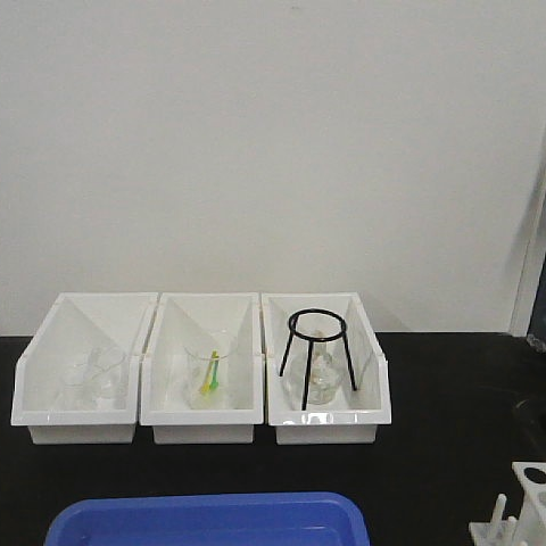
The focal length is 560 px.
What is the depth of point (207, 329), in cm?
89.9
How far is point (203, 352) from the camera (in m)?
0.906
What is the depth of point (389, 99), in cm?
83.1
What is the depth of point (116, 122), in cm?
83.6
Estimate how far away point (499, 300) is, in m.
0.976
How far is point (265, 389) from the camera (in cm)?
71.8
